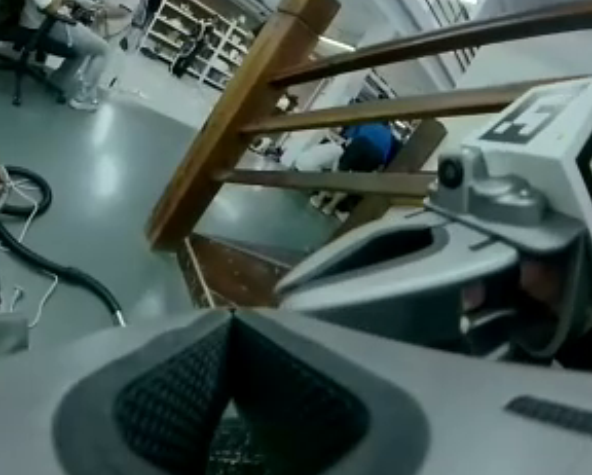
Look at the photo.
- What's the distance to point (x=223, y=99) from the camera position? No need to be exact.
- In this image, the depth of point (x=223, y=99) is roughly 109 centimeters.
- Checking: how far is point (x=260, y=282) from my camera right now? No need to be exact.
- Point (x=260, y=282) is at a depth of 106 centimeters.
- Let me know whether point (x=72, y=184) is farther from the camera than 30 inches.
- yes
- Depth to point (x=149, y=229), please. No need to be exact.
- Point (x=149, y=229) sits 134 centimeters from the camera.
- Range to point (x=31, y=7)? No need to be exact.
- Point (x=31, y=7) has a depth from the camera of 94 centimeters.
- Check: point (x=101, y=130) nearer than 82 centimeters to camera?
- no
